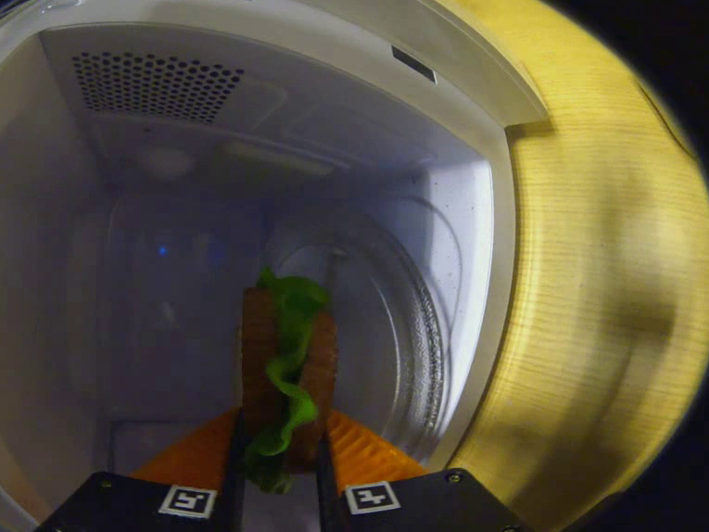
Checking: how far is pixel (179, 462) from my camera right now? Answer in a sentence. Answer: The camera is separated from pixel (179, 462) by 2.8 inches.
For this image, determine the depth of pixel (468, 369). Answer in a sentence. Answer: Seen from the camera, pixel (468, 369) lies at a depth of 4.8 inches.
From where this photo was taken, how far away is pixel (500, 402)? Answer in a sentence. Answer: From the lens, pixel (500, 402) is about 5.7 inches away.
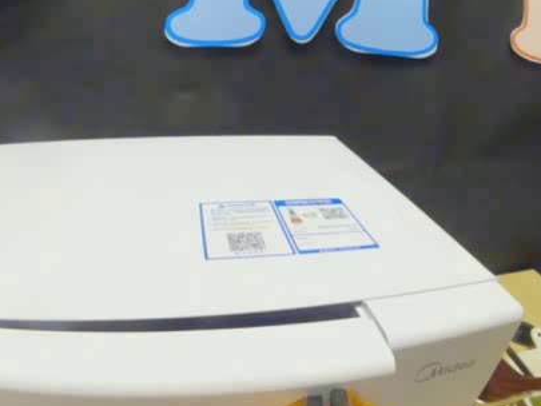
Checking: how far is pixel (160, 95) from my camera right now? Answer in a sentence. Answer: The camera is separated from pixel (160, 95) by 18.6 inches.
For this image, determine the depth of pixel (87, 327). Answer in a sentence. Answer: Seen from the camera, pixel (87, 327) lies at a depth of 5.9 inches.
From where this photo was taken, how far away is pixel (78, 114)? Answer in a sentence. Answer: From the lens, pixel (78, 114) is about 17.9 inches away.
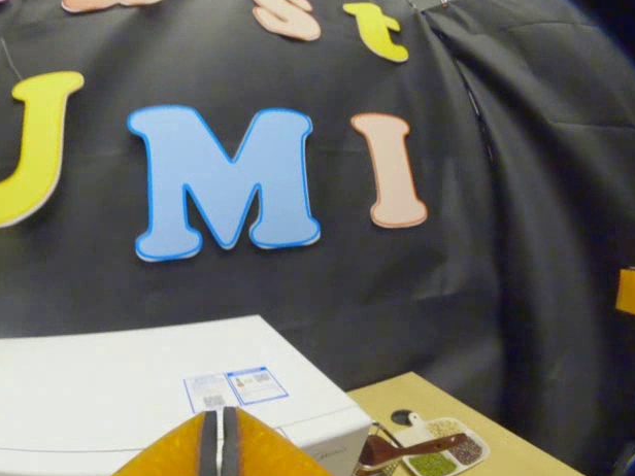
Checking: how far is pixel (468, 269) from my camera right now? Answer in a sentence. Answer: The camera is separated from pixel (468, 269) by 32.9 inches.
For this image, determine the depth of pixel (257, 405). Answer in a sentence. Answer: Seen from the camera, pixel (257, 405) lies at a depth of 9.3 inches.
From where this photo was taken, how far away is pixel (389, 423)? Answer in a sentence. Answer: From the lens, pixel (389, 423) is about 21.0 inches away.
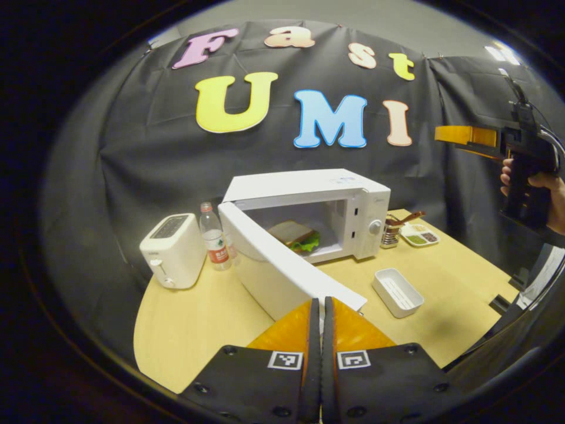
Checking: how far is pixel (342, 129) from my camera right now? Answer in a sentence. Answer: The camera is separated from pixel (342, 129) by 29.7 inches.
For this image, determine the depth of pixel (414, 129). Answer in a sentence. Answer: Seen from the camera, pixel (414, 129) lies at a depth of 30.1 inches.
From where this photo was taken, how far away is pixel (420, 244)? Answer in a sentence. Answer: From the lens, pixel (420, 244) is about 22.4 inches away.
